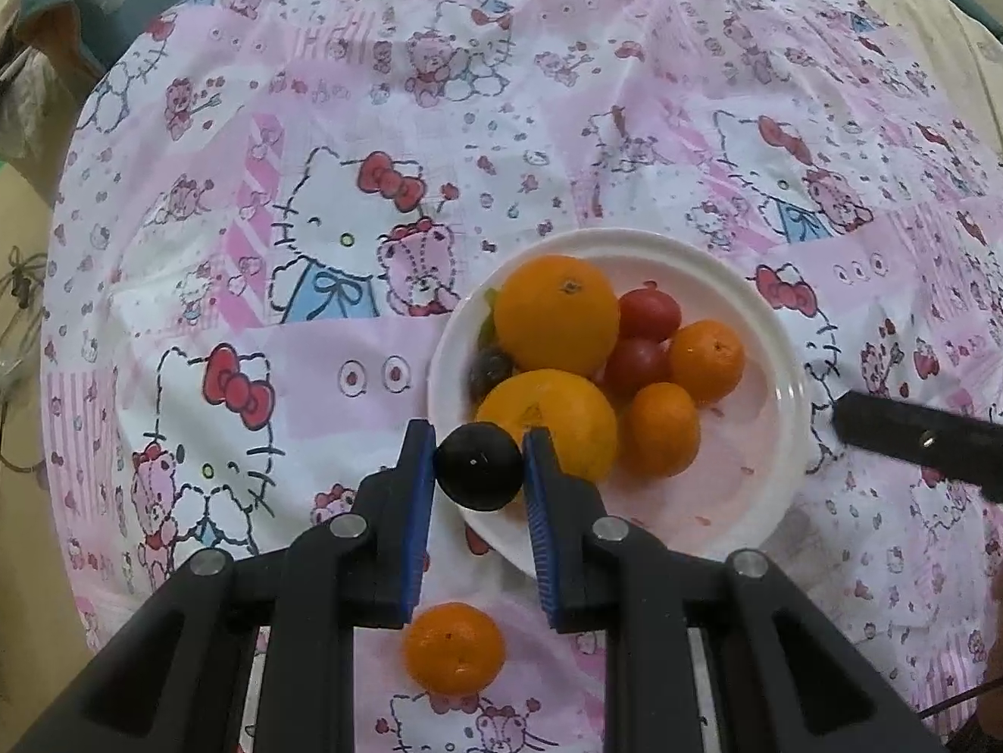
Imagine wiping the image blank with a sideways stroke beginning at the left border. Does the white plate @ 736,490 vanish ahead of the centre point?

no

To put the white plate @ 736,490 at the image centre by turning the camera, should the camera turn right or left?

right

